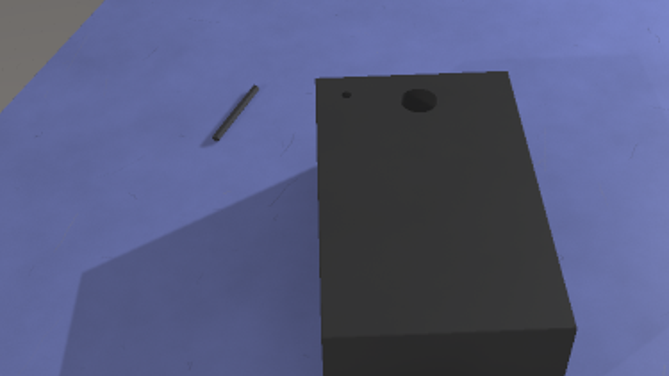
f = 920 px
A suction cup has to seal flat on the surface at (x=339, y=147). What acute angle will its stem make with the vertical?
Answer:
approximately 0°
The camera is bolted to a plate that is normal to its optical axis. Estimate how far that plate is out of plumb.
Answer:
approximately 45°
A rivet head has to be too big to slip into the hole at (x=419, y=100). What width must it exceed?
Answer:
approximately 19 millimeters
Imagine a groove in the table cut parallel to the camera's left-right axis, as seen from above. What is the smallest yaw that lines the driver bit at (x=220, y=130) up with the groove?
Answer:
approximately 66°
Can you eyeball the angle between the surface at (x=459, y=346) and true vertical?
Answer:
approximately 0°
